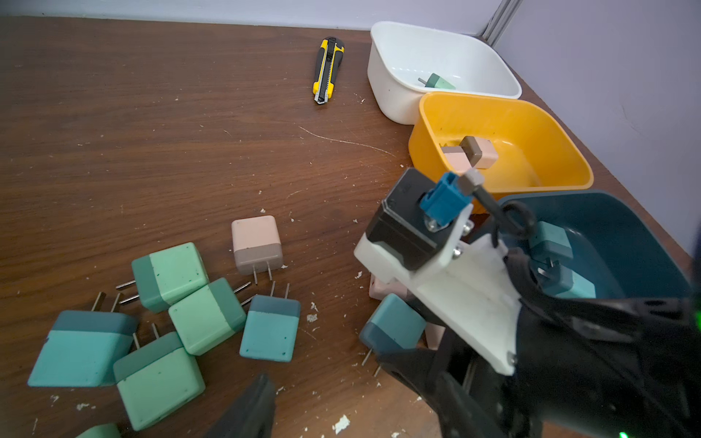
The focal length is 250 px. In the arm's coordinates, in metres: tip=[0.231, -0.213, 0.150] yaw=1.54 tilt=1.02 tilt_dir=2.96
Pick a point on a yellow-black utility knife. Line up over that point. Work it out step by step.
Yellow-black utility knife: at (327, 70)
Where the gripper would land: (311, 387)
Offset right in the picture ≈ -0.012 m (measured in the arm's xy plane; from this camera angle, the point appears right of the landing spot)
Offset up in the picture ≈ 0.409 m
Picture right, in the arm's axes = (cos(yaw), sin(yaw)) = (cos(1.54), sin(1.54)) = (0.031, 1.000)
Picture up, in the arm's axes = (-sin(yaw), cos(yaw)) = (-1.000, 0.031)
Move = offset right × picture right + offset up × picture up = -0.012 × (0.031, 1.000) + 0.409 × (-1.000, 0.031) = (-0.409, 0.001) m
New position = tip + move = (0.231, -0.213) + (-0.409, 0.001) = (-0.178, -0.212) m
Length of the move = √((-0.409)² + 0.001²) = 0.409 m
Lined up already (within 0.02 m)? 0.409 ≥ 0.02, so no
